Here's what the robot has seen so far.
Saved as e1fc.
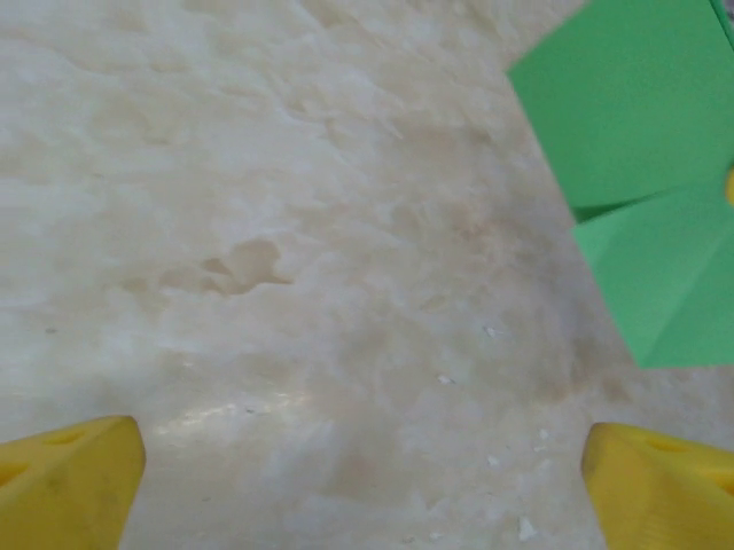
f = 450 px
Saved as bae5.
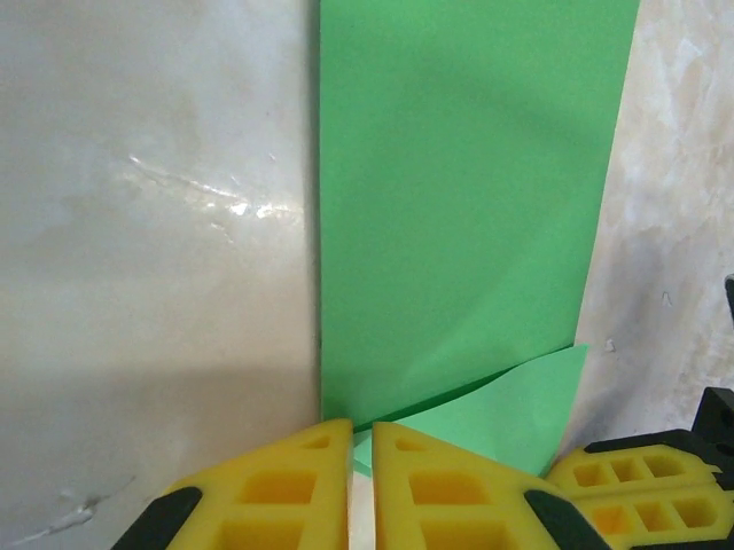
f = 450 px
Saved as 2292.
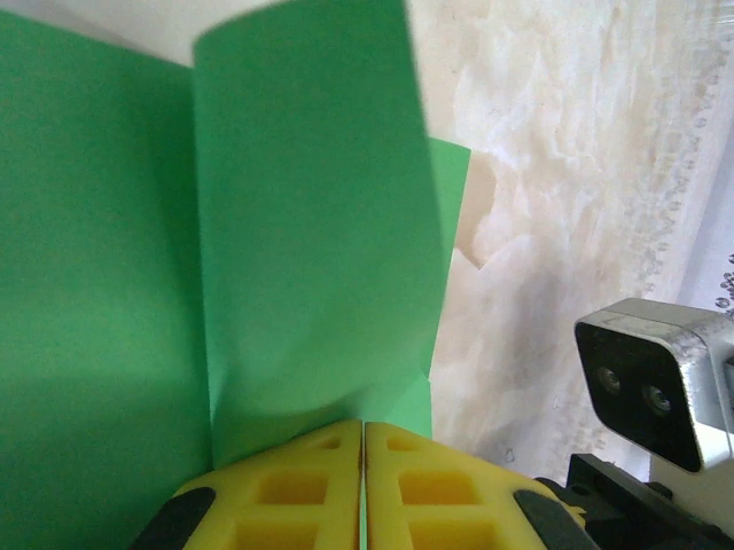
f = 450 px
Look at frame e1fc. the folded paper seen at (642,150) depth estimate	22 cm
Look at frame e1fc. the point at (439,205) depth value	30 cm
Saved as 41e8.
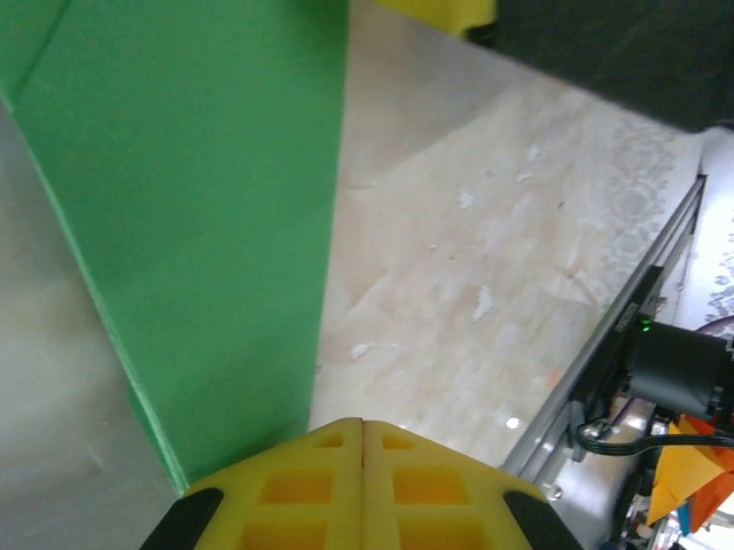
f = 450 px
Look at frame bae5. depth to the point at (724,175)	21 cm
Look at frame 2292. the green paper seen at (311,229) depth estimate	7 cm
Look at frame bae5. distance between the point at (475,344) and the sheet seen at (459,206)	4 cm
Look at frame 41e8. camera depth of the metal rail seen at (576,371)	29 cm
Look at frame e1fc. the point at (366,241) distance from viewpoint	27 cm
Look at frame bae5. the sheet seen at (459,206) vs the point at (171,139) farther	the sheet seen at (459,206)
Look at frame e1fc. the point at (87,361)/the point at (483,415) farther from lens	the point at (483,415)
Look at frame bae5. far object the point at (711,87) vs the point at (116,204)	the point at (711,87)
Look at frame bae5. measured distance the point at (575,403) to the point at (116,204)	17 cm
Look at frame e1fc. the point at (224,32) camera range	26 cm
